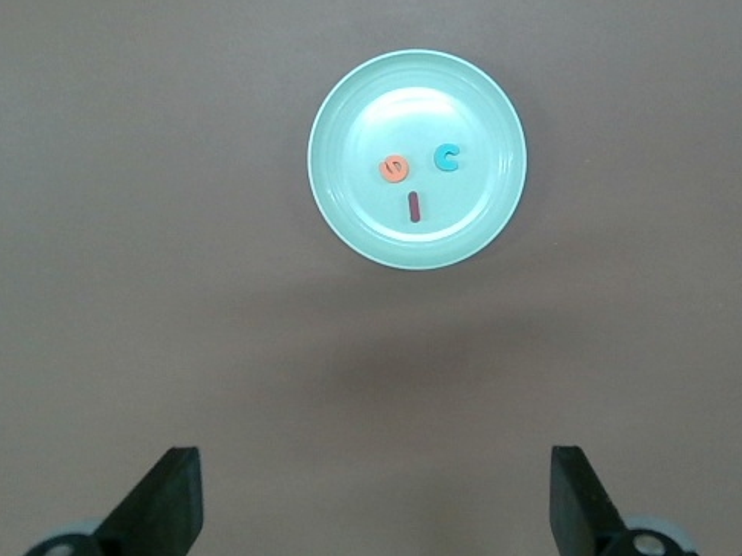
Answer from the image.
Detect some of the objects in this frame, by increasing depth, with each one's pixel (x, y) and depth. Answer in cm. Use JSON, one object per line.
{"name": "light blue pointed piece", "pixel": [443, 155], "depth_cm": 54.8}
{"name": "orange round number piece", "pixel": [394, 168], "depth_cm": 55.2}
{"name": "blue plate", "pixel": [417, 159], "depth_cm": 55.2}

